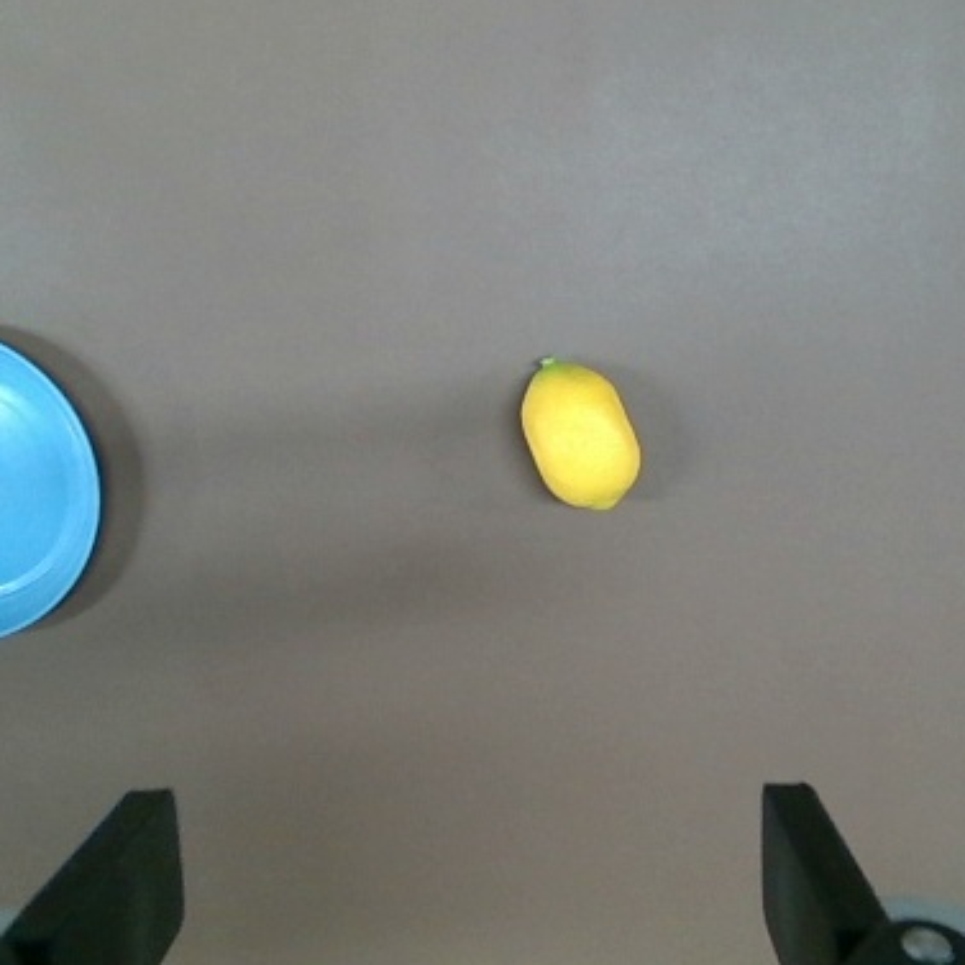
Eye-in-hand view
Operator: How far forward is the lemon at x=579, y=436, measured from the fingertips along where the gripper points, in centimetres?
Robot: Around 39.0 centimetres forward.
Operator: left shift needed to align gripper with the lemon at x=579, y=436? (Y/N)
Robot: N.
